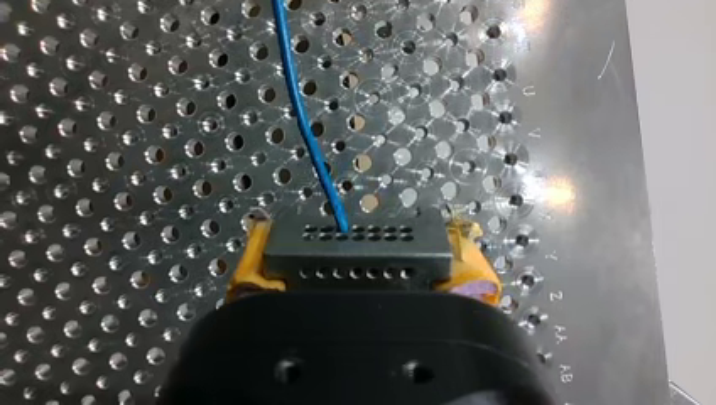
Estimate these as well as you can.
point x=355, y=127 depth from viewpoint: 251 mm
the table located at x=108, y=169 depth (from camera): 255 mm
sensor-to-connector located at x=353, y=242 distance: 115 mm
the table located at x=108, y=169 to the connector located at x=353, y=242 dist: 189 mm
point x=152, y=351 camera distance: 262 mm
